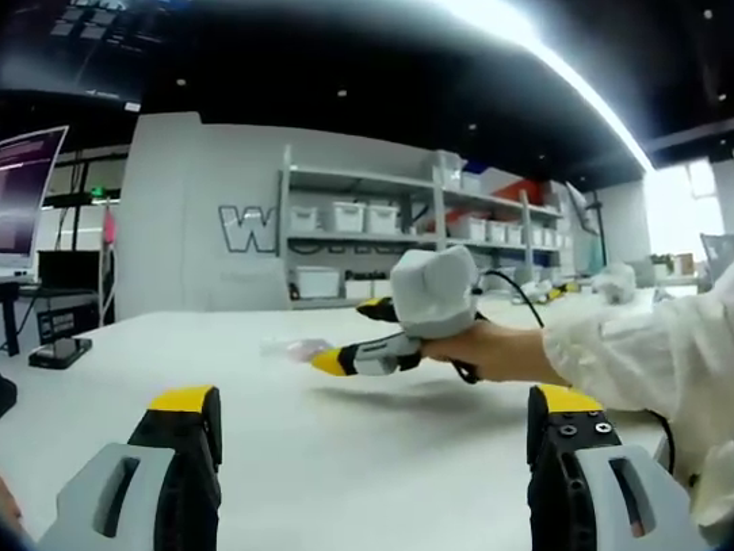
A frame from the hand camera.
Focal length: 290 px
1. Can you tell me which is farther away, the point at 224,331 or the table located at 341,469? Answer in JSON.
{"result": "point at 224,331"}
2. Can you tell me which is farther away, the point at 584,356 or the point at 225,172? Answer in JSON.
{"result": "point at 225,172"}
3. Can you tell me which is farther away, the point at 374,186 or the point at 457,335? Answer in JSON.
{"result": "point at 374,186"}
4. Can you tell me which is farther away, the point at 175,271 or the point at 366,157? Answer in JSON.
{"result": "point at 366,157"}
